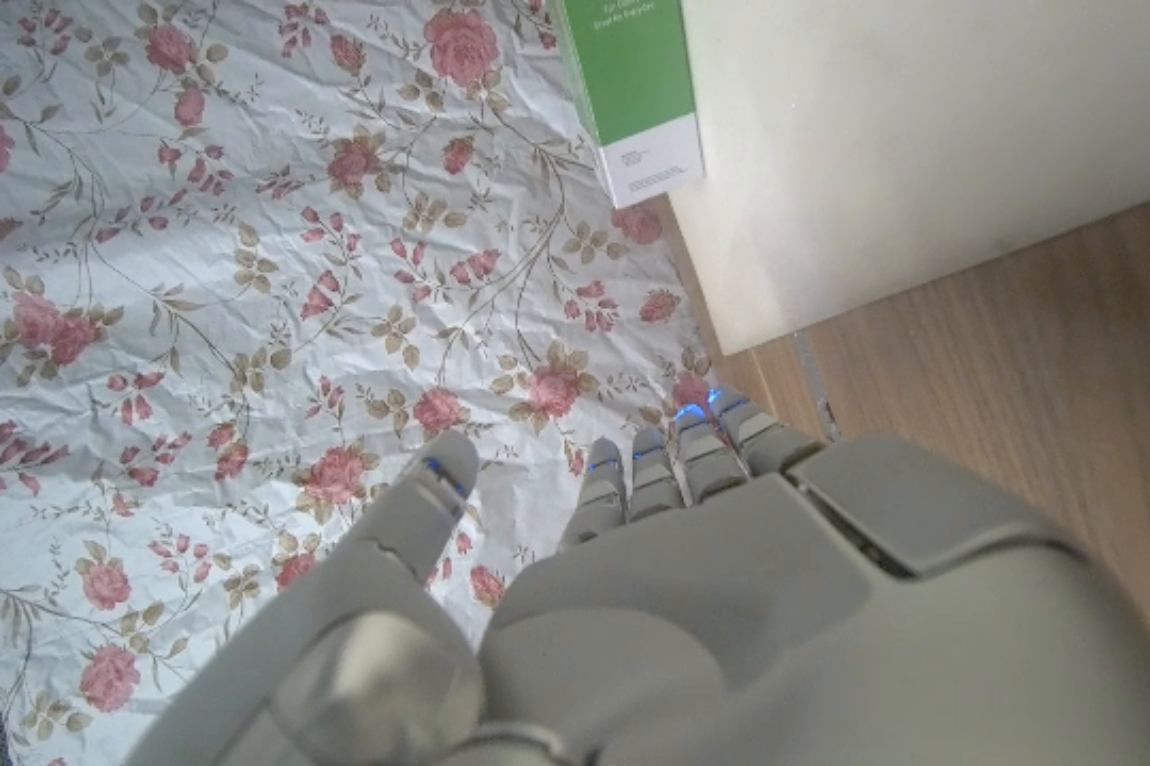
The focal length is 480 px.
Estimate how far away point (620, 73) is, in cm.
25.8
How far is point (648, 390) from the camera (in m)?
0.53
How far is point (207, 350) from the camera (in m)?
0.48
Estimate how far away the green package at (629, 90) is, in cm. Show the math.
Physical span ≈ 6.3 cm
Edge pixels: (586, 104), (690, 73)
Span in pixels = √((690 − 586)² + (104 − 73)²) = 109 px
Depth = focal length × physical span / span in pixels = 480 × 6.3 / 109 = 27.7 cm
